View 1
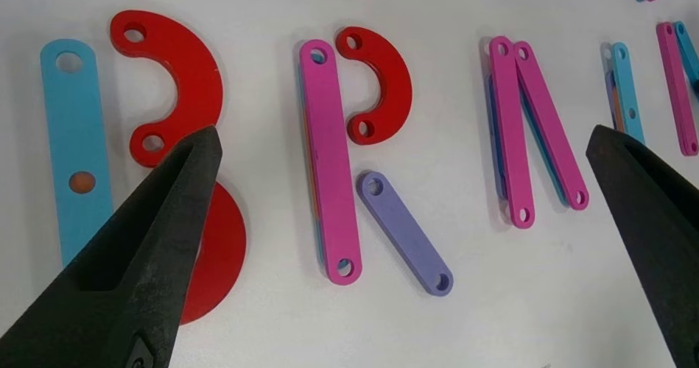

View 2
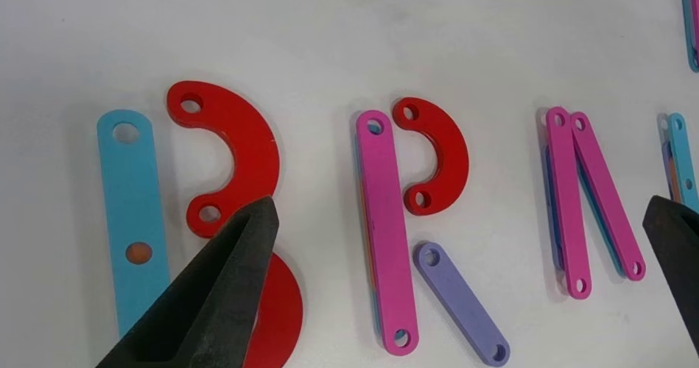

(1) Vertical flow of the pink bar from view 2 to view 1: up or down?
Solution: Up
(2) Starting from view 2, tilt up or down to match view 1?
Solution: Down
